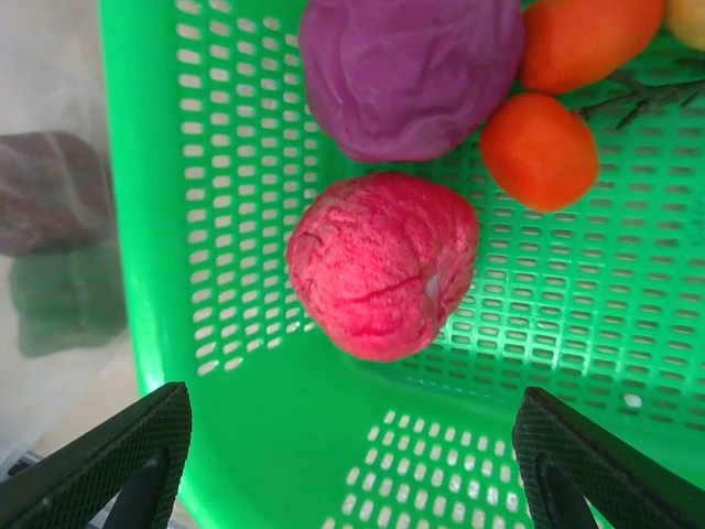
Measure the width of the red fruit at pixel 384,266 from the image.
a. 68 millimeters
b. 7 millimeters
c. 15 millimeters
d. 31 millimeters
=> a
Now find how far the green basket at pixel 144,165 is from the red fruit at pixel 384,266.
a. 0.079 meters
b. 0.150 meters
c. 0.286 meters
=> a
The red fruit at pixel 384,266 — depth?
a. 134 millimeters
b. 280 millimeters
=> a
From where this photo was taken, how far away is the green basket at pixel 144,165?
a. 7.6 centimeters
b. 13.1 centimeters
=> b
